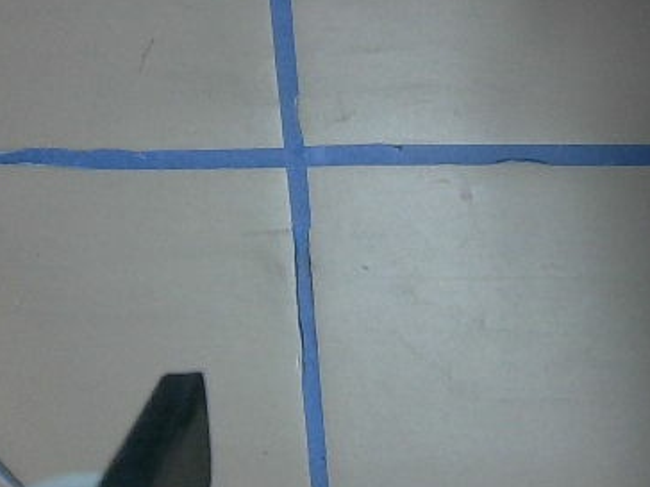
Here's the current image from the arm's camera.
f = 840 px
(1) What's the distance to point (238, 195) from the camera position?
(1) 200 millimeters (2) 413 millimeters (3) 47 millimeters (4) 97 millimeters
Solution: 2
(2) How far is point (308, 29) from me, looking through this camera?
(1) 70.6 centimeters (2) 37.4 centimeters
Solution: 2
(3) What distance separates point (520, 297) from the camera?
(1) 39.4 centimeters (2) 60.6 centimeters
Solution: 1
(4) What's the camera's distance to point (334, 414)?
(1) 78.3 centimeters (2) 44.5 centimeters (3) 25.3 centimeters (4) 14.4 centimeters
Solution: 2
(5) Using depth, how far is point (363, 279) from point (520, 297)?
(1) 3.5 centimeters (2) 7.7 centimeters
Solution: 2
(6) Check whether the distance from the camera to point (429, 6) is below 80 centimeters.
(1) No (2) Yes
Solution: 2
